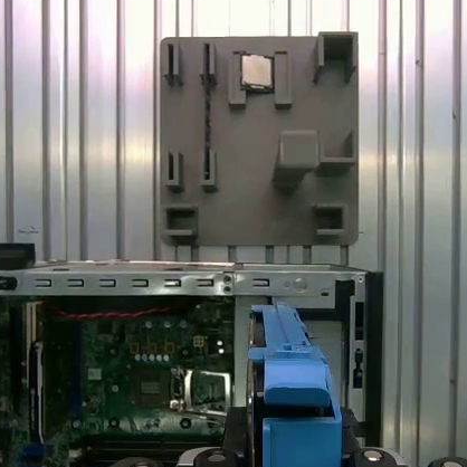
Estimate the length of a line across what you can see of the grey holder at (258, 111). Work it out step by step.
Physical size ≈ 21.6 cm
Edge pixels: (258, 38), (258, 245)
Apparent size = 245 − 38 = 207 px
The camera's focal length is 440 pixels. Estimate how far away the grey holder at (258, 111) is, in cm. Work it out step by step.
Depth = focal length × physical size ÷ apparent size = 440 × 21.6 ÷ 207 = 45.9 cm
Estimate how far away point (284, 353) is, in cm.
13.8
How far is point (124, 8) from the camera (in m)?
0.469
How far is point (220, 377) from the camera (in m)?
0.459
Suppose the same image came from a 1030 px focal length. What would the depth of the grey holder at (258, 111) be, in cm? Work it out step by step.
Depth = focal length × physical size ÷ apparent size = 1030 × 21.6 ÷ 207 = 107.5 cm
